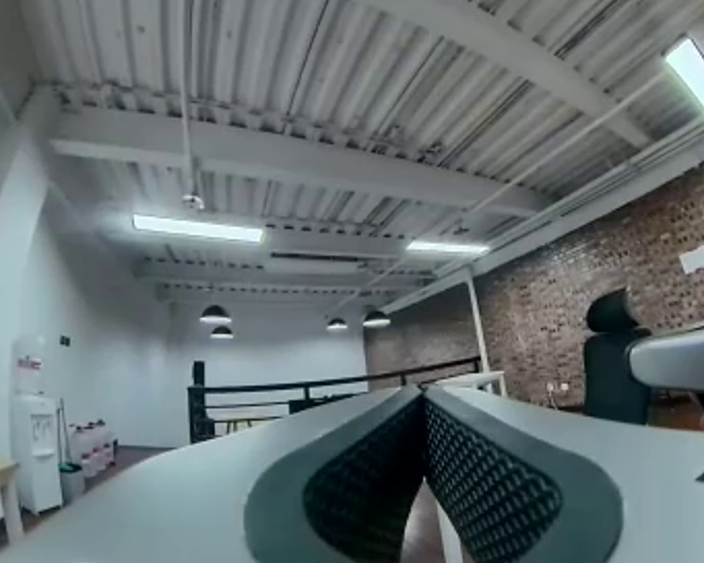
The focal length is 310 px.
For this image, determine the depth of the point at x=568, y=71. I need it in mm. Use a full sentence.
The point at x=568, y=71 is at a depth of 1508 mm.
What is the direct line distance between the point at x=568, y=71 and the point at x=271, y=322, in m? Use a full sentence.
The segment joining the point at x=568, y=71 and the point at x=271, y=322 has a length of 6.388 m.
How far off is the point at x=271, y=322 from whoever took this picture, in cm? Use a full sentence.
From where the picture was taken, the point at x=271, y=322 is about 655.7 cm away.
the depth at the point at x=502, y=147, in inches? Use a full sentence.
The range from the camera to the point at x=502, y=147 is 107.6 in.
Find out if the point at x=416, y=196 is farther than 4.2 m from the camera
No
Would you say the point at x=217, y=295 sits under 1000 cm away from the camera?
Yes
